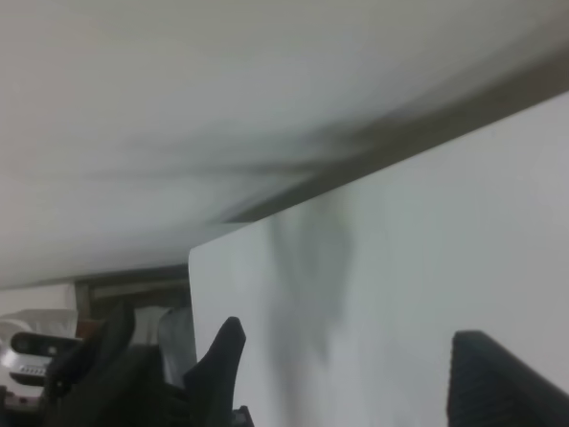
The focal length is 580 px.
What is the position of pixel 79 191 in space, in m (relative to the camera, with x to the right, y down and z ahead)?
(-0.135, -0.014, 0.386)

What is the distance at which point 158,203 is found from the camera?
1.513 ft

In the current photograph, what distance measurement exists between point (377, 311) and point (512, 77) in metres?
0.164

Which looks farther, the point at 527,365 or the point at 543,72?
the point at 543,72

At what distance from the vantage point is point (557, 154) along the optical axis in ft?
0.827

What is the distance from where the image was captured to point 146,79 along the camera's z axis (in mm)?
232

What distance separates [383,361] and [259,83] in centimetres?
20.6

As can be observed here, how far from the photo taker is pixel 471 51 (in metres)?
0.265

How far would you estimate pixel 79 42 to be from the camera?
0.193 metres

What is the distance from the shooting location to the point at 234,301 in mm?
636

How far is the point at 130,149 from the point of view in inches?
12.44

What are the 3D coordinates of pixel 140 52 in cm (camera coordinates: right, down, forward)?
(-5.1, -5.7, 20.8)

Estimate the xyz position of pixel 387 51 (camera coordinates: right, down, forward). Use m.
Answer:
(0.043, -0.068, 0.245)

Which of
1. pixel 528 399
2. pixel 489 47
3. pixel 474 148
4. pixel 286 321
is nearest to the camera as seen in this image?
pixel 528 399

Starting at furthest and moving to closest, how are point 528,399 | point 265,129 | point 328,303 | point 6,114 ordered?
point 328,303 → point 265,129 → point 6,114 → point 528,399

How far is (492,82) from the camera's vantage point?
0.307 m

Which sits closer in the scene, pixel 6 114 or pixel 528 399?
pixel 528 399

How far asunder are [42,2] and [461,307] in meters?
0.241

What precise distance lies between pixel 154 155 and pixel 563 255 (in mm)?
217

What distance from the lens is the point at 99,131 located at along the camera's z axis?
279mm

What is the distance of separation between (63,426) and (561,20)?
0.246m

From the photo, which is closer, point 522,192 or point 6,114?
point 6,114

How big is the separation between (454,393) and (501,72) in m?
0.226
